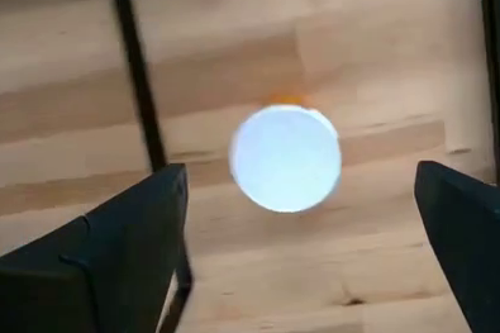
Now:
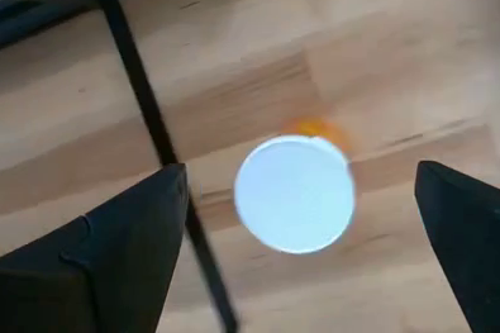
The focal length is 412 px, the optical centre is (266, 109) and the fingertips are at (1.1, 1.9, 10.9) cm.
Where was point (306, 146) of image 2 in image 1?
[305, 117]
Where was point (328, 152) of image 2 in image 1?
[322, 125]
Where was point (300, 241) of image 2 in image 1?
[285, 204]
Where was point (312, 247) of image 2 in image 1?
[295, 208]
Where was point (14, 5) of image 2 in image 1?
out of view
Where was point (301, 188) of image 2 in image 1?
[294, 155]
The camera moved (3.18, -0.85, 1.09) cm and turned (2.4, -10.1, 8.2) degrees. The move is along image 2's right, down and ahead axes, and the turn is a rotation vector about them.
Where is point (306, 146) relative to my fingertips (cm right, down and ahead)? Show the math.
Same point in image 1: (305, 117)
Lens distortion: small
Corrected for the turn = (305, 117) rotated by (-2.4, 10.1, -8.2) degrees = (382, 124)
Parallax in x = 382 − 306 = 76 px
Pixels from centre = 382 − 266 = 116 px
Depth = (focal length × move right − pixels from centre × move ahead) / parallax = (412 × 3.18 − 116 × 1.09) / 76 = (1310.16 − 126.44) / 76 = 1183.72 / 76 = 15.6 cm
Right of the camera = (x − centre x) × depth / focal length = (306 − 266) × 15.6 / 412 = 1.5 cm
Down from the camera = (y − centre y) × depth / focal length = (146 − 109) × 15.6 / 412 = 1.4 cm
From the fingertips = (right, down, depth) − fingertips = (1.5, 1.4, 15.6) − (1.1, 1.9, 10.9) = (0.4, -0.5, 4.7) cm
Between the fingers? no
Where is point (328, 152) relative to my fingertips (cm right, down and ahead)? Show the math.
Same point in image 1: (322, 125)
Lens distortion: small
Corrected for the turn = (322, 125) rotated by (-2.4, 10.1, -8.2) degrees = (402, 129)
Parallax in x = 402 − 328 = 74 px
Pixels from centre = 402 − 266 = 136 px
Depth = (focal length × move right − pixels from centre × move ahead) / parallax = (412 × 3.18 − 136 × 1.09) / 74 = (1310.16 − 148.24) / 74 = 1161.92 / 74 = 15.7 cm
Right of the camera = (x − centre x) × depth / focal length = (328 − 266) × 15.7 / 412 = 2.4 cm
Down from the camera = (y − centre y) × depth / focal length = (152 − 109) × 15.7 / 412 = 1.6 cm
From the fingertips = (right, down, depth) − fingertips = (2.4, 1.6, 15.7) − (1.1, 1.9, 10.9) = (1.3, -0.3, 4.8) cm
Between the fingers? no
